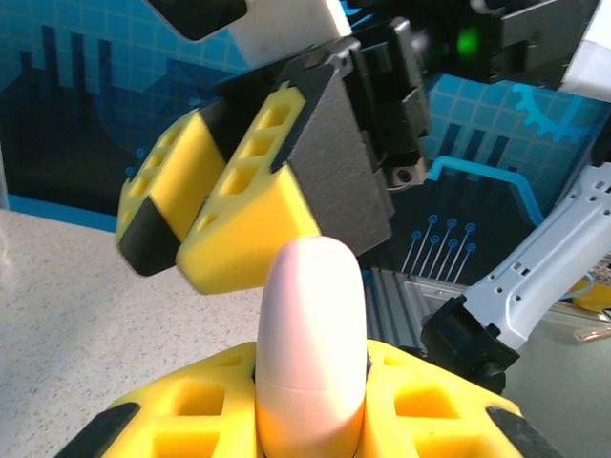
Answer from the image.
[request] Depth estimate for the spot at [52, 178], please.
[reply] 68.3 centimeters
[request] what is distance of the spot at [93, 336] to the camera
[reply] 44.4 centimeters
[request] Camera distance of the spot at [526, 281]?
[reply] 35.6 centimeters
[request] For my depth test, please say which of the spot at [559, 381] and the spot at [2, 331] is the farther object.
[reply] The spot at [559, 381]
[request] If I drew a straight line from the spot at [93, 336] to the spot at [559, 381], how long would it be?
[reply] 66.0 centimeters
